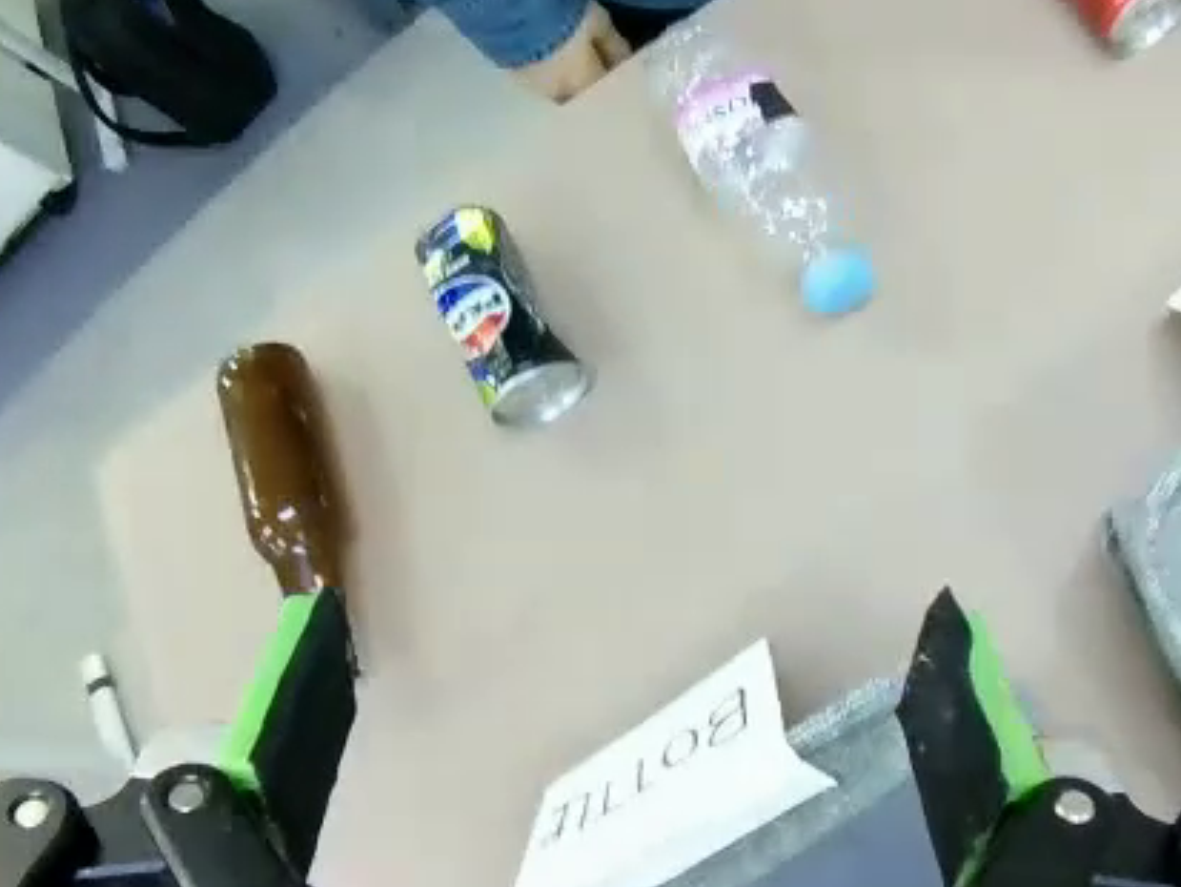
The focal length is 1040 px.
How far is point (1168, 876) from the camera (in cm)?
8.3
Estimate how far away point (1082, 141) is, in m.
0.41
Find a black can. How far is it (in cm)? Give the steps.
Position in the image: (501, 316)
Edges: (441, 218), (555, 420)
Size in pixels = √((555 − 441)² + (420 − 218)²) = 232 px
Real size ≈ 10.3 cm
Distance from the camera = focal length × real size ÷ size in pixels = 1040 × 10.3 ÷ 232 = 46.2 cm
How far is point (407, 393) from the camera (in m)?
0.48
